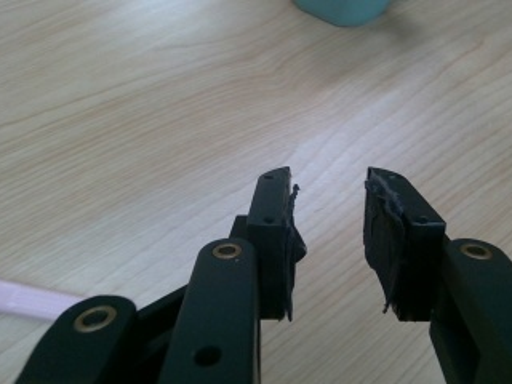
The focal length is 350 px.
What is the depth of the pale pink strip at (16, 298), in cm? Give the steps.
Physical size ≈ 1.2 cm
Endpoints: (14, 312), (19, 284)
Size in pixels = √((19 − 14)² + (312 − 284)²) = 28 px
Distance from the camera = focal length × physical size / size in pixels = 350 × 1.2 / 28 = 15.0 cm
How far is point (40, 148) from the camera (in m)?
0.17
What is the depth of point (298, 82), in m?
0.20
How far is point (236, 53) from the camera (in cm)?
20.7
